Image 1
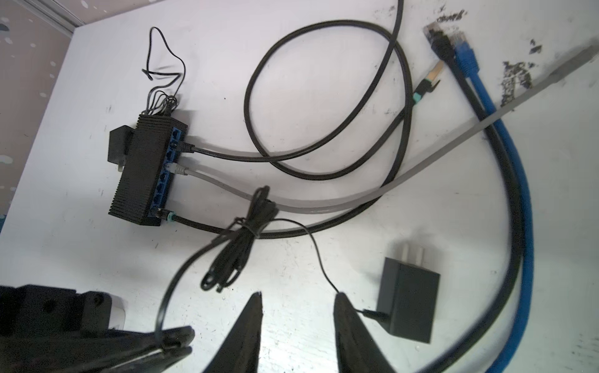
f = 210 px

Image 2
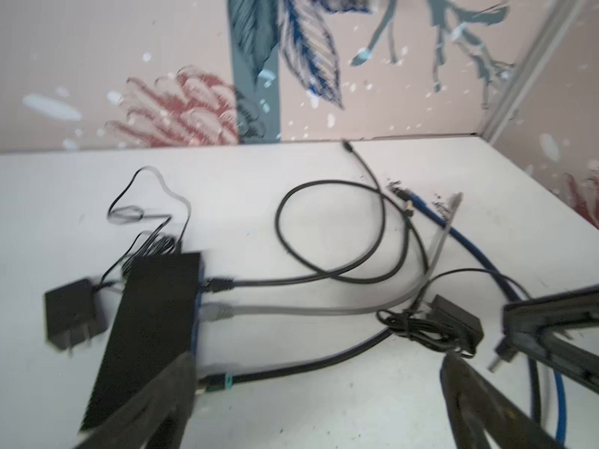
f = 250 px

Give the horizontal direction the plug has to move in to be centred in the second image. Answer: right
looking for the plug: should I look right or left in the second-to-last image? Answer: right
